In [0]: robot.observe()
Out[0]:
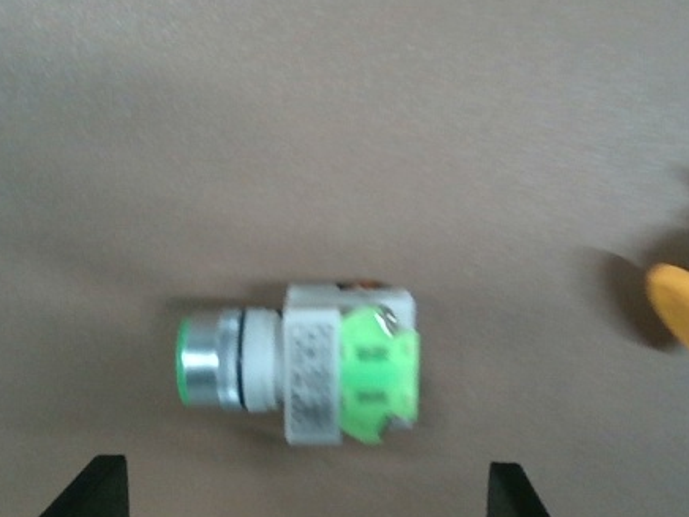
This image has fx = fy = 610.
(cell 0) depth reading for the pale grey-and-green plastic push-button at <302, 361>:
6.0 inches
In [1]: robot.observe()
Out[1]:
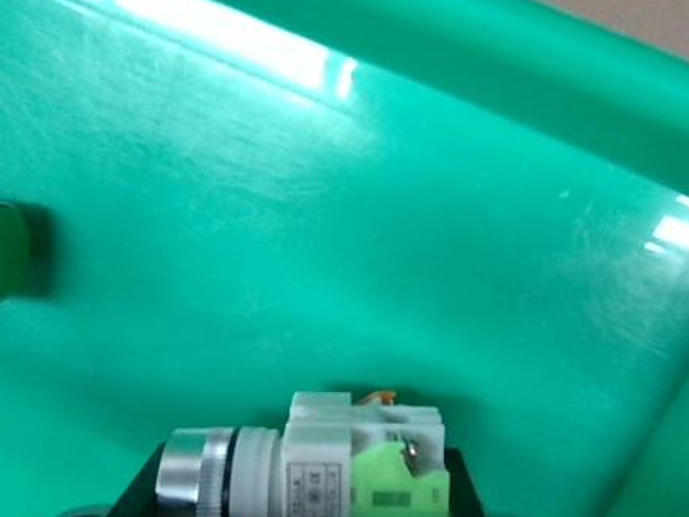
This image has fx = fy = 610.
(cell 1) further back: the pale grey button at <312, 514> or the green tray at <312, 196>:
The green tray
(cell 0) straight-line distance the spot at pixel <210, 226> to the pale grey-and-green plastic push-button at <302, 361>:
2.0 inches
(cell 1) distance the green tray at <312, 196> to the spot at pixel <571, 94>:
2.5 inches
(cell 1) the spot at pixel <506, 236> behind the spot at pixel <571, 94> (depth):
0.8 inches
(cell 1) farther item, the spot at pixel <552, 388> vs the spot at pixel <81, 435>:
The spot at pixel <81, 435>
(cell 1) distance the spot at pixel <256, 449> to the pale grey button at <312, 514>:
0.7 inches
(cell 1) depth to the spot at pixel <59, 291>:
6.7 inches
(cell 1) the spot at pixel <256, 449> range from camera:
5.1 inches
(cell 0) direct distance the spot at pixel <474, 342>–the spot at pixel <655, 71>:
3.6 inches
